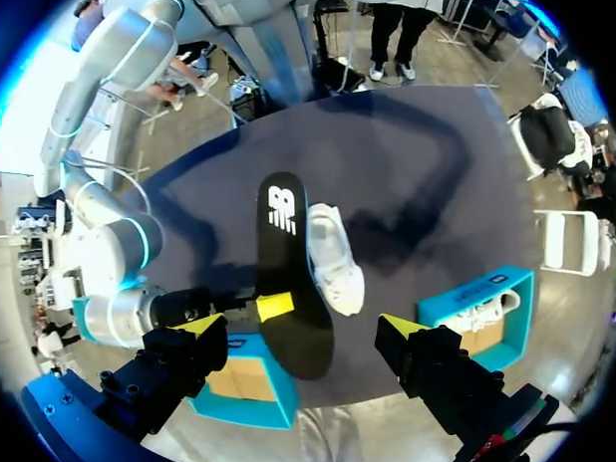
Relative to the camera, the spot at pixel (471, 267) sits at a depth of 0.482m.
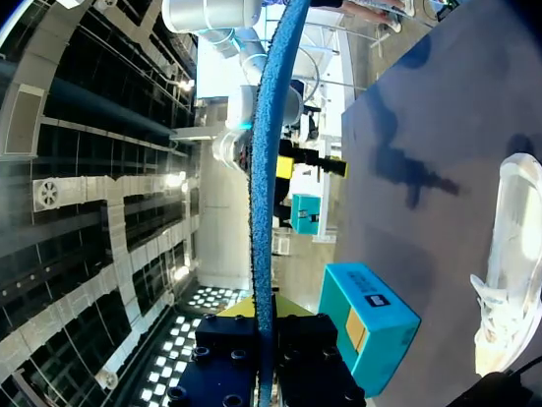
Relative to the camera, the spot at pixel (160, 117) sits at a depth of 5.953m.
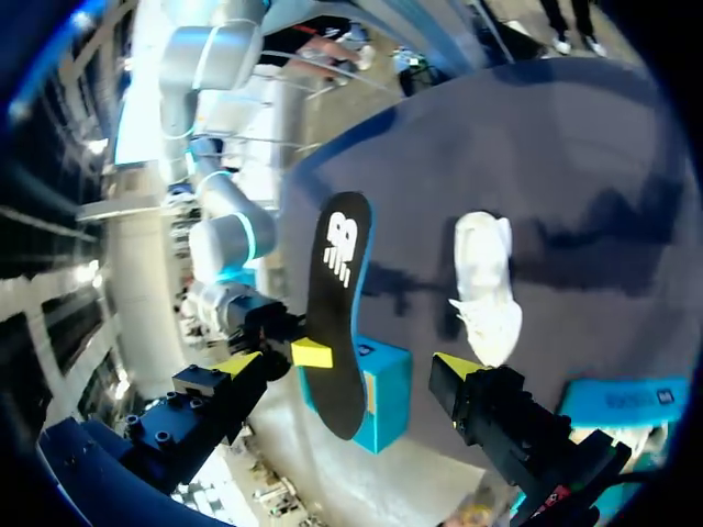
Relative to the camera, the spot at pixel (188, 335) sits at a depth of 5.977m.
